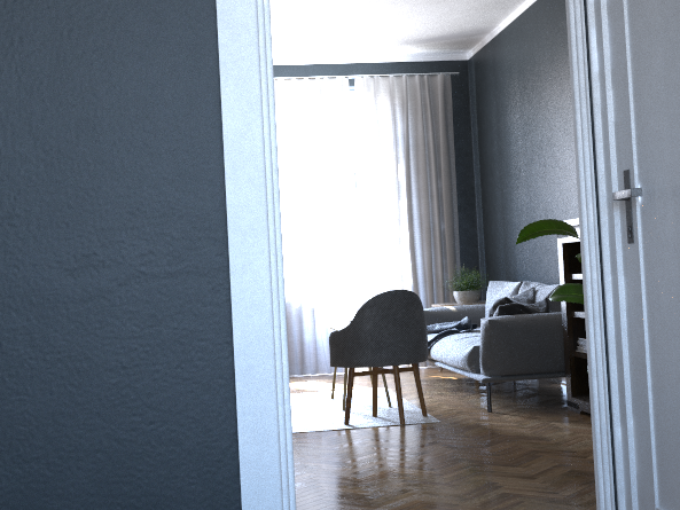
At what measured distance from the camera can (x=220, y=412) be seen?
6.40 ft

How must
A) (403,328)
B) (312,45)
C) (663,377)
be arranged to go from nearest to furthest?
(663,377) < (403,328) < (312,45)

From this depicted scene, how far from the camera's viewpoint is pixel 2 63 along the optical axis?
6.29 ft

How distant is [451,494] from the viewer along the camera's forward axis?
4.16 metres

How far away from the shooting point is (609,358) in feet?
9.83

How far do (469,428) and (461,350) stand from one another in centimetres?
117

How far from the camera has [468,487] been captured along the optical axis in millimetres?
4267

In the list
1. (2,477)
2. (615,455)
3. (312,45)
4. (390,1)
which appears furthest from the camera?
(312,45)

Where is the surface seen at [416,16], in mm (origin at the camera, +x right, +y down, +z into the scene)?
(631, -1958, 8319)

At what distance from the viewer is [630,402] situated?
294cm

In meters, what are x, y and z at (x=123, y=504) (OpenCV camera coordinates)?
(-0.41, 0.47, 1.92)

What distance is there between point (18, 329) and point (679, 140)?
65.5 inches

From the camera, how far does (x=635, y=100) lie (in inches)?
111

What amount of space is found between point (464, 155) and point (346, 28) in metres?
1.99

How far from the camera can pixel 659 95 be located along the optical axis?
8.76ft

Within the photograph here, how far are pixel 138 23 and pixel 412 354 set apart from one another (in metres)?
4.41

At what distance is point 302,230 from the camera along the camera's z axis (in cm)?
947

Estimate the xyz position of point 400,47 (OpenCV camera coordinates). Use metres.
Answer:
(0.57, -1.94, 9.45)

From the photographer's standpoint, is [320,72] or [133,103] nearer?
[133,103]

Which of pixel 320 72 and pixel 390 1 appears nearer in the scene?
pixel 390 1

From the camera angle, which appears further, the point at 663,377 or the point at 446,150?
the point at 446,150

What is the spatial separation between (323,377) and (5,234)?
7346 millimetres

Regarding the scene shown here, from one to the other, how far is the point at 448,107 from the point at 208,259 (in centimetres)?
799
